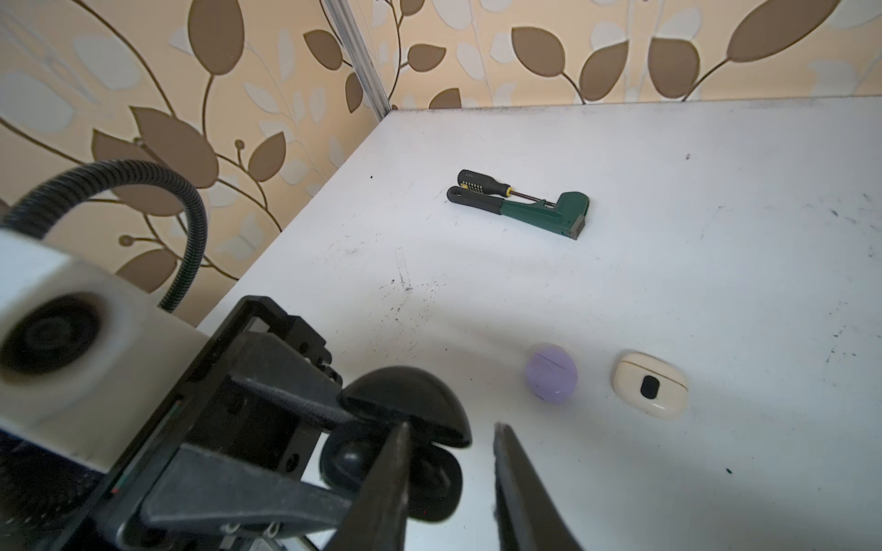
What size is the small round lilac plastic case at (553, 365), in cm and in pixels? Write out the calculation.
Actual span ≈ 5.4 cm
Edge pixels: (543, 399), (560, 347)
Span in pixels = √((560 - 543)² + (399 - 347)²) = 55 px
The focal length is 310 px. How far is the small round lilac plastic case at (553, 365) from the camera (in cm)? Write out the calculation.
Distance = focal length · actual span / span in pixels = 310 · 5.4 / 55 = 30.4 cm
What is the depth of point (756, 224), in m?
0.345
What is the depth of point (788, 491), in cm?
22.2
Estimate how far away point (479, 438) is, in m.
0.300
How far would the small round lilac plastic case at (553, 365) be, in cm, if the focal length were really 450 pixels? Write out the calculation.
Distance = focal length · actual span / span in pixels = 450 · 5.4 / 55 = 44.2 cm
